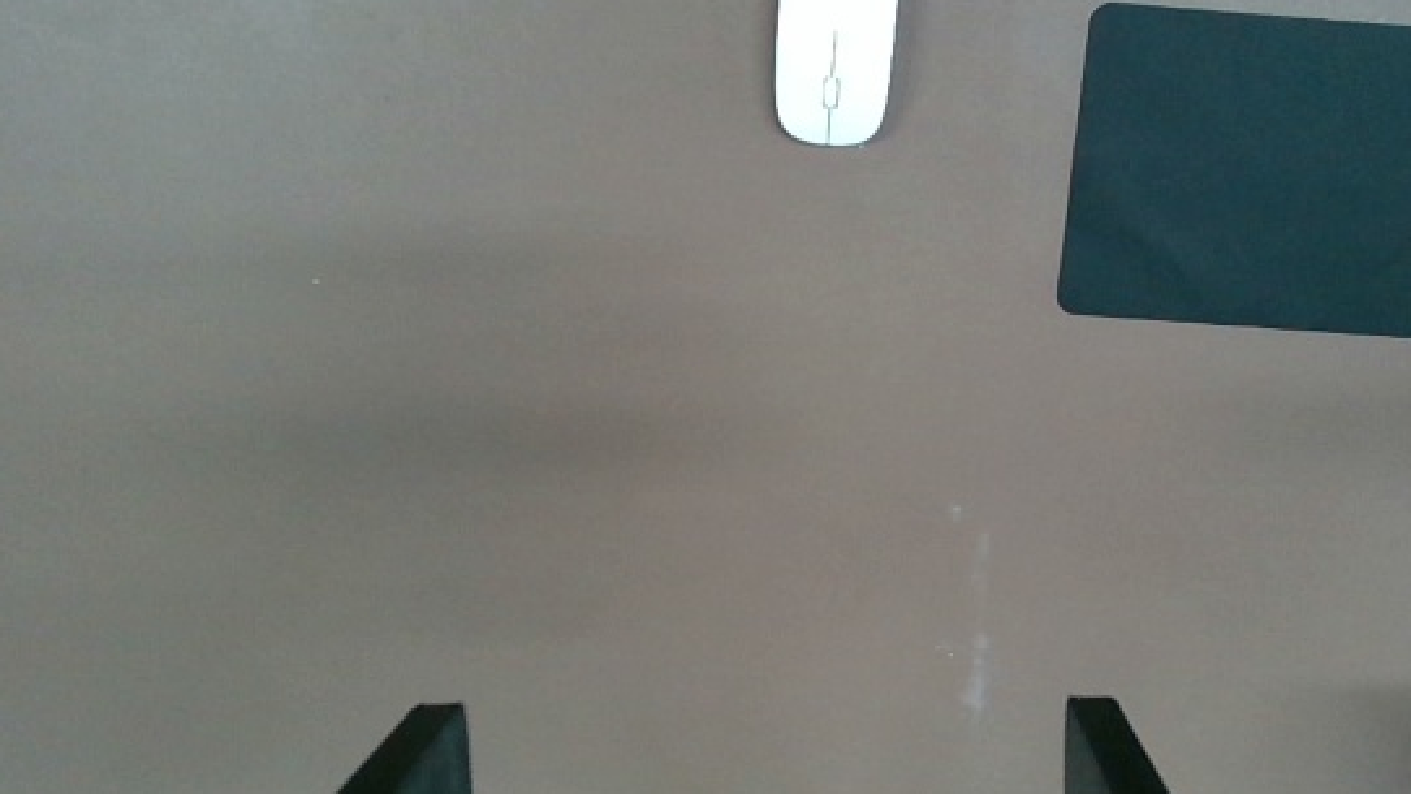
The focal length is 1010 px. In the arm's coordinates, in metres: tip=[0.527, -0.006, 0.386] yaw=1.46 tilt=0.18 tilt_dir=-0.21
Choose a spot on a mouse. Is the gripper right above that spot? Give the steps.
Mouse: at (839, 29)
Where the gripper would land: (828, 259)
Error right in the picture ≈ 0.008 m
Error up in the picture ≈ 0.119 m
Picture right, in the arm's axes = (cos(yaw), sin(yaw)) = (cos(1.46), sin(1.46)) = (0.111, 0.994)
Picture up, in the arm's axes = (-sin(yaw), cos(yaw)) = (-0.994, 0.111)
Move = error right · picture right + error up · picture up = 0.008 · (0.111, 0.994) + 0.119 · (-0.994, 0.111) = (-0.117, 0.021) m
Target = tip + move = (0.527, -0.006) + (-0.117, 0.021) = (0.410, 0.015) m
Length of the move = √((-0.117)² + 0.021²) = 0.119 m
Lined up (within 0.02 m)? 0.119 ≥ 0.02, so no
